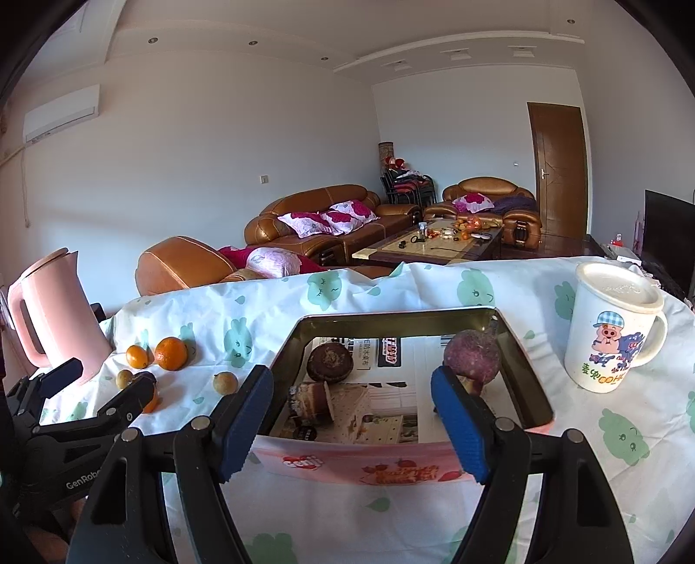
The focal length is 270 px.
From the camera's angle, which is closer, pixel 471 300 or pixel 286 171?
pixel 471 300

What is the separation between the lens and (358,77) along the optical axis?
3.316m

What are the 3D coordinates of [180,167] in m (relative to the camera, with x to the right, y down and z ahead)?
(-1.577, -1.219, 1.883)

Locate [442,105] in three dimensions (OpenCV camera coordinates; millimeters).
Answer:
(1483, -3134, 3284)

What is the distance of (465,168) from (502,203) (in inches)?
42.42

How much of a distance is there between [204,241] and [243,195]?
2.137ft

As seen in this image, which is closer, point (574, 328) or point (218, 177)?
point (574, 328)

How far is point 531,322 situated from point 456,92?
4596 mm

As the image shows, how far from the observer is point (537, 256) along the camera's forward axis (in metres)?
2.560

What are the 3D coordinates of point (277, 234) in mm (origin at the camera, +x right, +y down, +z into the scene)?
(-691, -614, 2423)

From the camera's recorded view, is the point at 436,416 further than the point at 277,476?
Yes

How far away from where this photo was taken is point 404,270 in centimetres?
31.4

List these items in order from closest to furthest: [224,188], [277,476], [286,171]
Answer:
1. [277,476]
2. [224,188]
3. [286,171]

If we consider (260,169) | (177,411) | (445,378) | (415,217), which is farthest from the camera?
(415,217)

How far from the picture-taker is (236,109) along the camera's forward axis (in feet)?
7.032

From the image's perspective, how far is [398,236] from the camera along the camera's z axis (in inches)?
79.69

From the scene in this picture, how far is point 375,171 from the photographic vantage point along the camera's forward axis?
4.152 metres

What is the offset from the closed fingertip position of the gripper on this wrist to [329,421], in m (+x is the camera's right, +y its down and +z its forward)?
(-0.017, 0.056, 0.058)

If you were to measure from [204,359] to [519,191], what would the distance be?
13.196ft

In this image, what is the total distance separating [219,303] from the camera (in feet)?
1.067

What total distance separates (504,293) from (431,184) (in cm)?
428.3

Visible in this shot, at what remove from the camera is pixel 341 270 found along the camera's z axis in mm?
345

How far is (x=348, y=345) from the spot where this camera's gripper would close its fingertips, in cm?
15.1

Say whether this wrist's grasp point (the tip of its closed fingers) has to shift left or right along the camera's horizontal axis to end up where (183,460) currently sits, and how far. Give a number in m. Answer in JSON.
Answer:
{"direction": "left", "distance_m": 0.048}

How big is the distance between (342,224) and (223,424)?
2707 millimetres

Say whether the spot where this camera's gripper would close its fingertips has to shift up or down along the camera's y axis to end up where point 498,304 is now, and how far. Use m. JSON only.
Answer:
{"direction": "up", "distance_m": 0.030}

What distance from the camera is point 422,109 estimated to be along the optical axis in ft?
11.476
